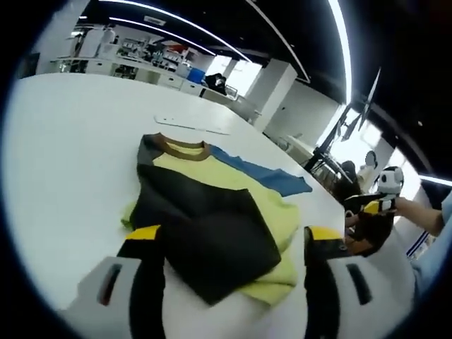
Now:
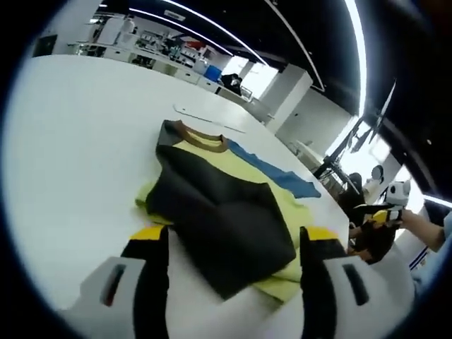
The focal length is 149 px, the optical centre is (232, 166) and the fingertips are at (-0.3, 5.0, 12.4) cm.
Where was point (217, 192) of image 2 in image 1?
[195, 206]
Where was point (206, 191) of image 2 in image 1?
[184, 206]
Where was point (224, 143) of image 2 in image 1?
[206, 149]
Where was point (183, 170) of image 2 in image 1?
[161, 189]
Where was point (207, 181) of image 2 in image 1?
[185, 197]
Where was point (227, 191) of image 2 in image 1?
[206, 203]
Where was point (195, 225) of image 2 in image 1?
[175, 240]
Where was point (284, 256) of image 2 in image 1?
[268, 261]
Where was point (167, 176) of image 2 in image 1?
[146, 196]
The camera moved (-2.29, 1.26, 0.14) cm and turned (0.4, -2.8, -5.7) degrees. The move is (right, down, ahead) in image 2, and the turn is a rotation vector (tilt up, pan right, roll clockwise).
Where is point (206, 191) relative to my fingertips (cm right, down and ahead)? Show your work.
Match in image 1: (184, 206)
Lens distortion: too large to triangulate
Depth ~ 15.2 cm
Right of the camera = (x - centre x) * depth / focal length = (206 - 232) * 15.2 / 149 = -2.7 cm
Down from the camera = (y - centre y) * depth / focal length = (191 - 166) * 15.2 / 149 = 2.6 cm
Offset = (right, down, depth) - fingertips = (-2.7, 2.6, 15.2) - (-0.3, 5.0, 12.4) = (-2.4, -2.4, 2.8) cm
Between the fingers? no
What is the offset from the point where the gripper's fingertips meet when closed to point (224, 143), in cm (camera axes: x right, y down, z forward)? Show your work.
Match in image 1: (206, 149)
Lens distortion: small
Without the rotation = (206, 149) rotated by (-0.4, 2.8, 5.7) degrees = (215, 148)
Shift in x = 215 - 224 = -9 px, too small to triangulate
Depth ~ 35.2 cm
Right of the camera ~ -2.1 cm
Down from the camera ~ -5.5 cm
Offset = (right, down, depth) - fingertips = (-2.1, -5.5, 35.2) - (-0.3, 5.0, 12.4) = (-1.8, -10.5, 22.8) cm
Between the fingers? no
